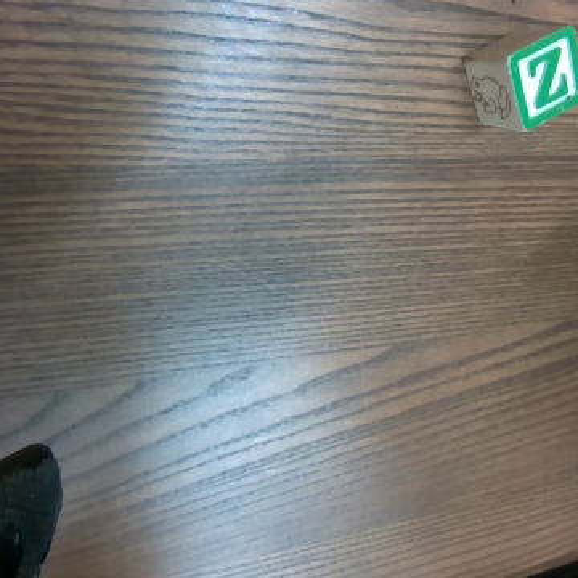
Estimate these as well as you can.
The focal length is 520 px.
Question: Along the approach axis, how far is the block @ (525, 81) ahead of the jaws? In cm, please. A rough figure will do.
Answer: 14 centimeters

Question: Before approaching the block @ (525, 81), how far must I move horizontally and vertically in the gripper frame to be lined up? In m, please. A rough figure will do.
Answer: Right by 0.08 meters, up by 0.06 meters

